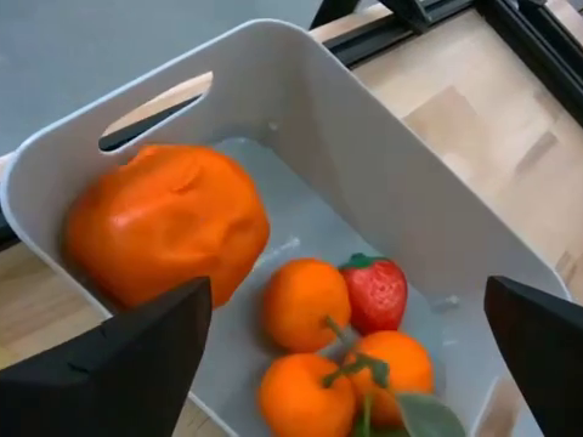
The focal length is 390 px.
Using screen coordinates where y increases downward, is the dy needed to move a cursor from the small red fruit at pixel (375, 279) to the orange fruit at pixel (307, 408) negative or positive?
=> positive
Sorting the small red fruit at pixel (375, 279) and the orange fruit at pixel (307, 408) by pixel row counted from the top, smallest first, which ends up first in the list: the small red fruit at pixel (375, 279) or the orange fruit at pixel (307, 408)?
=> the small red fruit
